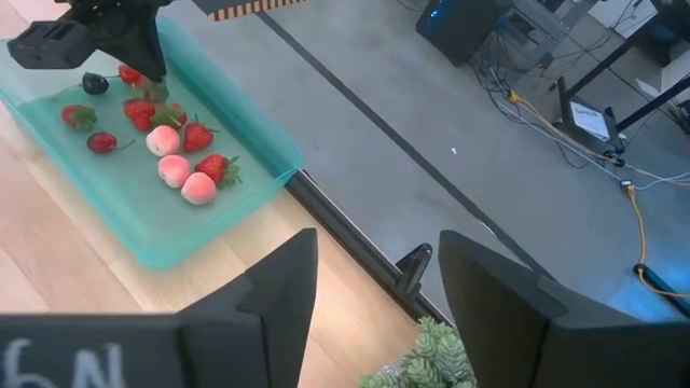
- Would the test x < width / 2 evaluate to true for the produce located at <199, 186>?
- Yes.
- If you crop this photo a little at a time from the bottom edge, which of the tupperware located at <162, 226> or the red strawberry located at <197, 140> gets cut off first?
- The tupperware.
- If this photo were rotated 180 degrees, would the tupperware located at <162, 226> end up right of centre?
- Yes.
